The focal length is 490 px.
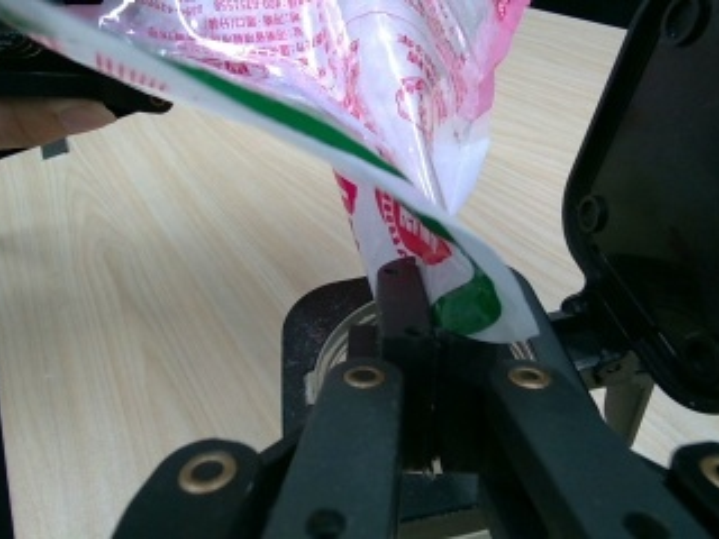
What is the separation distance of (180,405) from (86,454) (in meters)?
0.042

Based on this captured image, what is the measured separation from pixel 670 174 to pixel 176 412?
0.209m

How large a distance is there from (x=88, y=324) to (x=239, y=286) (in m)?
0.083

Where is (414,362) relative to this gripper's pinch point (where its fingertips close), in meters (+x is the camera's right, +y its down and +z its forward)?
(-0.004, 0.009, -0.033)

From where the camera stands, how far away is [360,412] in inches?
2.56

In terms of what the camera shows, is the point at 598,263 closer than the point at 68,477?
Yes

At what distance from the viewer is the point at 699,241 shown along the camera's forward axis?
94 millimetres

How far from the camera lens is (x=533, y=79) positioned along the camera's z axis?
43.0 cm

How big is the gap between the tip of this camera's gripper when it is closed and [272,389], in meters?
0.134

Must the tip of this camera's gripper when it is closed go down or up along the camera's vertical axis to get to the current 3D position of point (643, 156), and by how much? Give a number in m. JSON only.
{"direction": "up", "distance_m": 0.033}

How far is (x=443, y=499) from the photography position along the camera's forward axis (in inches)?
3.19

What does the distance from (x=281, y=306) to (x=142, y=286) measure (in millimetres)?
89

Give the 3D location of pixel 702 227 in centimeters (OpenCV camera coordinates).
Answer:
(6.8, -0.8, 9.4)

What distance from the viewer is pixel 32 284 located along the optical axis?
304mm

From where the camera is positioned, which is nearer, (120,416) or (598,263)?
(598,263)

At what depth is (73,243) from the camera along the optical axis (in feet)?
1.079

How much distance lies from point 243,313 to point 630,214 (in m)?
0.198

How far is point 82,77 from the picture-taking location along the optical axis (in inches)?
6.08

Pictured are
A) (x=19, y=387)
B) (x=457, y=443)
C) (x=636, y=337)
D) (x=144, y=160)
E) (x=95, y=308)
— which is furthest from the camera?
(x=144, y=160)

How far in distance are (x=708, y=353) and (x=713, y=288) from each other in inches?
0.51

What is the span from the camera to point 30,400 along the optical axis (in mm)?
238

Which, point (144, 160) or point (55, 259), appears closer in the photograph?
point (55, 259)

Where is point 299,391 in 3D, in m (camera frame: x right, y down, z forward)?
(-0.014, 0.028, 0.113)

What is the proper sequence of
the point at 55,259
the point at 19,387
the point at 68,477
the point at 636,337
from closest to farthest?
1. the point at 636,337
2. the point at 68,477
3. the point at 19,387
4. the point at 55,259

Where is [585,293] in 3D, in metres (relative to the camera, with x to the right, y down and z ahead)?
(0.061, 0.006, 0.130)

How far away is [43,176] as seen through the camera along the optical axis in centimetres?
40.4

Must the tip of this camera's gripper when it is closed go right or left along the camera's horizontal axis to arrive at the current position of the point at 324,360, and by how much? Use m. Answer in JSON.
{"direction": "left", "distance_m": 0.022}
